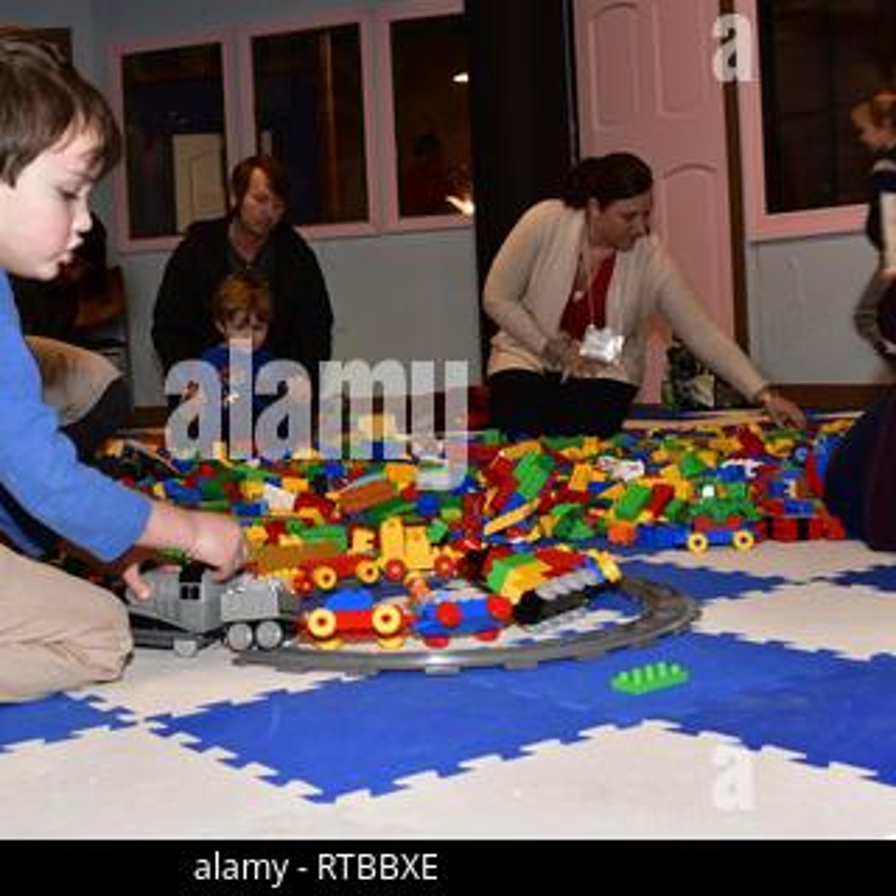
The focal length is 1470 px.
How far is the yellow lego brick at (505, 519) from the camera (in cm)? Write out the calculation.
Endpoints: (483, 532), (533, 508)
Physical size ≈ 9.6 cm
Apparent size = √((533 − 483)² + (532 − 508)²) = 55 px
Distance from the camera = focal length × physical size / apparent size = 1470 × 9.6 / 55 = 256.6 cm
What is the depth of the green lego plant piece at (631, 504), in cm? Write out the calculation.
Endpoints: (642, 483), (619, 520)
Physical size ≈ 7.8 cm
Apparent size = √((642 − 619)² + (520 − 483)²) = 44 px
Distance from the camera = focal length × physical size / apparent size = 1470 × 7.8 / 44 = 260.6 cm
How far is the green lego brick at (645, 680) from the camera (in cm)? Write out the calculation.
Endpoints: (611, 687), (686, 669)
Physical size ≈ 8.1 cm
Apparent size = √((686 − 611)² + (687 − 669)²) = 77 px
Distance from the camera = focal length × physical size / apparent size = 1470 × 8.1 / 77 = 154.6 cm
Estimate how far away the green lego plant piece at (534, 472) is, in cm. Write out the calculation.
Endpoints: (545, 452), (519, 494)
Physical size ≈ 9.4 cm
Apparent size = √((545 − 519)² + (494 − 452)²) = 49 px
Distance from the camera = focal length × physical size / apparent size = 1470 × 9.4 / 49 = 282.0 cm
